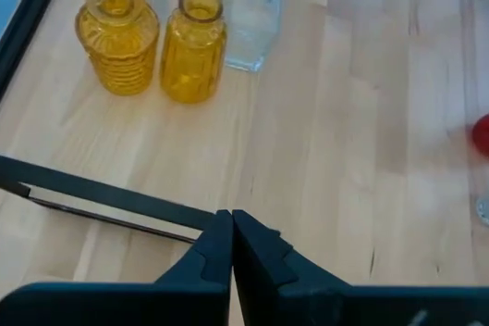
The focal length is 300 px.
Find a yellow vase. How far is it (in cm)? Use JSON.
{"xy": [117, 24], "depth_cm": 23.4}
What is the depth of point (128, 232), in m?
0.326
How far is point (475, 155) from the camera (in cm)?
43.3
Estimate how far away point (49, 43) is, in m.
0.369
